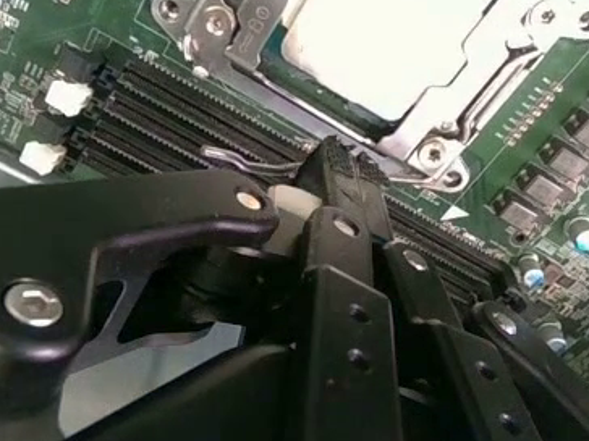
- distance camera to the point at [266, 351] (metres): 0.086
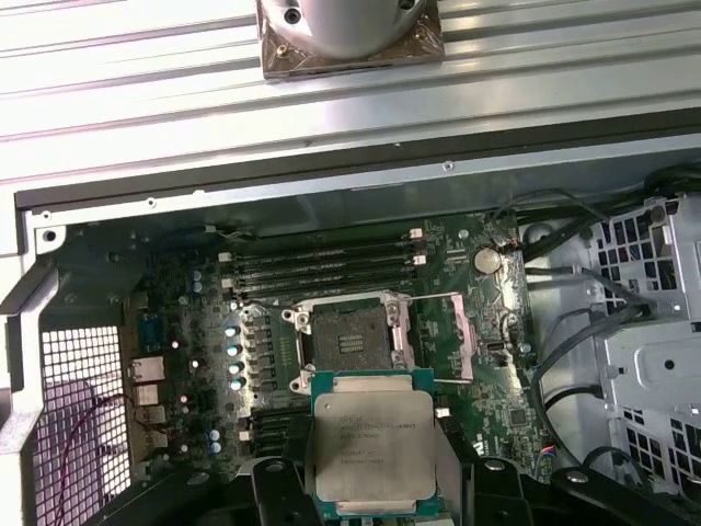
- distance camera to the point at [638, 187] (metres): 0.326
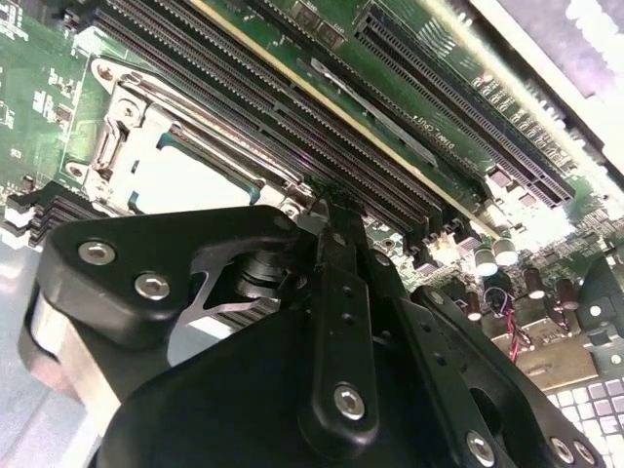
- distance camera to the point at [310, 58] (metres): 0.111
